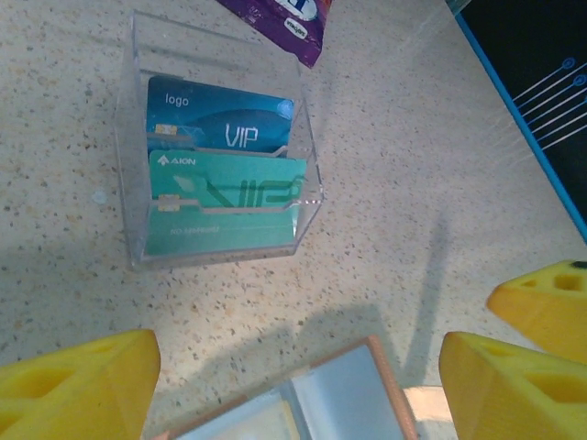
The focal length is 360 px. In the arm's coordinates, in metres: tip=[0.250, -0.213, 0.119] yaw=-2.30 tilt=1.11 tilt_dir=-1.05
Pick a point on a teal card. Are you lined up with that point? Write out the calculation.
Teal card: pixel (228, 206)
Going straight down, the gripper lands at: (179, 387)
Error right in the picture ≈ 0.004 m
Error up in the picture ≈ 0.090 m
Picture right, in the arm's axes = (cos(yaw), sin(yaw)) = (cos(-2.30), sin(-2.30)) = (-0.666, -0.746)
Picture up, in the arm's axes = (-sin(yaw), cos(yaw)) = (0.746, -0.666)
Move = error right × picture right + error up × picture up = 0.004 × (-0.666, -0.746) + 0.090 × (0.746, -0.666) = (0.064, -0.063) m
Goal = tip + move = (0.250, -0.213) + (0.064, -0.063) = (0.314, -0.276) m
Distance to move = √(0.064² + (-0.063)²) = 0.090 m
Lined up (within 0.02 m)? 0.090 ≥ 0.02, so no
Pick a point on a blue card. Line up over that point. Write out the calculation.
Blue card: pixel (219, 120)
Going straight down, the gripper lands at: (179, 387)
Error right in the picture ≈ -0.015 m, ignoring height (the point only appears right of the landing spot because of the viewpoint)
Error up in the picture ≈ 0.130 m
Picture right, in the arm's axes = (cos(yaw), sin(yaw)) = (cos(-2.30), sin(-2.30)) = (-0.666, -0.746)
Picture up, in the arm's axes = (-sin(yaw), cos(yaw)) = (0.746, -0.666)
Move = error right × picture right + error up × picture up = -0.015 × (-0.666, -0.746) + 0.130 × (0.746, -0.666) = (0.107, -0.075) m
Goal = tip + move = (0.250, -0.213) + (0.107, -0.075) = (0.357, -0.288) m
Distance to move = √(0.107² + (-0.075)²) = 0.131 m
Lined up already (within 0.02 m)? 0.131 ≥ 0.02, so no
